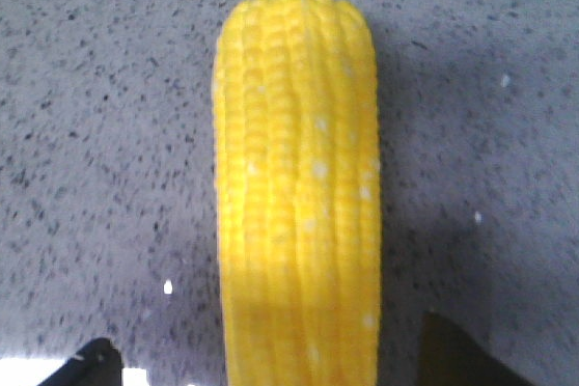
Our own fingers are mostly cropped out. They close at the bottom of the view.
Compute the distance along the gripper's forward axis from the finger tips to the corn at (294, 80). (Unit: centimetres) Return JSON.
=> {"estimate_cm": 4.7}
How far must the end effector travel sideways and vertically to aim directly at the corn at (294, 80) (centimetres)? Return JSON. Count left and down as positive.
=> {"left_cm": -0.5, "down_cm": -6.0}
